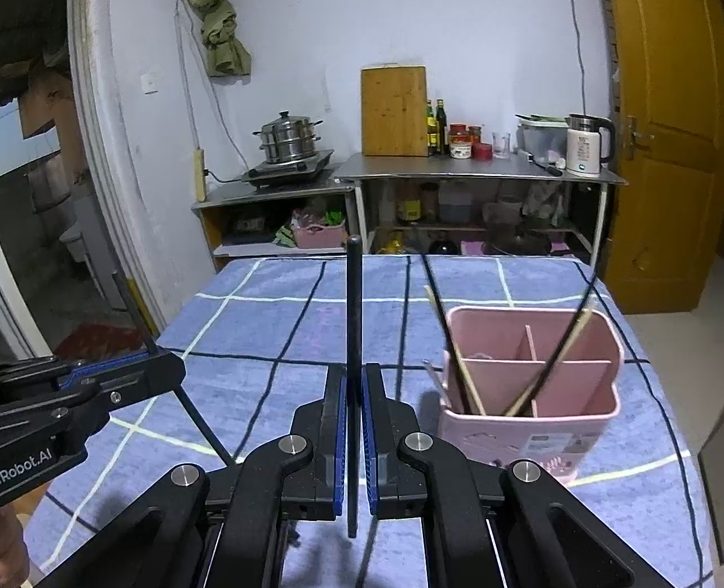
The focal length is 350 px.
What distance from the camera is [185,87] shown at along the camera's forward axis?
1206 millimetres

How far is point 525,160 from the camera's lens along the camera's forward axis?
1.329 m

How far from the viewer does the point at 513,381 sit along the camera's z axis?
0.259m

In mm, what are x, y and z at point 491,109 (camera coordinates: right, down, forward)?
(619, -864, 1385)

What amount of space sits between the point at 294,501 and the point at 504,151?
5.278 feet

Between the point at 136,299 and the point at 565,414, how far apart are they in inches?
64.56

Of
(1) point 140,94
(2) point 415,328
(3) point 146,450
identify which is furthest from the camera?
(1) point 140,94

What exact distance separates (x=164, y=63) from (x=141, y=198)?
609mm

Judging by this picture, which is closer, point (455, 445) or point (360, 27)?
point (455, 445)

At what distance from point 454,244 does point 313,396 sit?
4.589 ft

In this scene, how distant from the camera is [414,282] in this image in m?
0.587

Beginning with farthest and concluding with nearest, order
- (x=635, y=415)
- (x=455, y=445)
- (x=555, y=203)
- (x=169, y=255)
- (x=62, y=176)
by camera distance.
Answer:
(x=62, y=176)
(x=555, y=203)
(x=169, y=255)
(x=635, y=415)
(x=455, y=445)

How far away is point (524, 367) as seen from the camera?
251 millimetres

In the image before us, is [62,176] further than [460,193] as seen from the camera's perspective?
Yes

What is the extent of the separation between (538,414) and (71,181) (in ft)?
10.444

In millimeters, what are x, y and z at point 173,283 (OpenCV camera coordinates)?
(-802, -41, 1326)

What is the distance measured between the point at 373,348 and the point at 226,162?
1.511 m

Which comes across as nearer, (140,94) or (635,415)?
(635,415)

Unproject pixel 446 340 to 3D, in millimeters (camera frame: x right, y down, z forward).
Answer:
(62, 34, 247)

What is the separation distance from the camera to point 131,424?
363mm

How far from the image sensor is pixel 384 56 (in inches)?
53.21

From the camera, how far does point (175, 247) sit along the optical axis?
51.52 inches

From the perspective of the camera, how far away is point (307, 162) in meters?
1.338
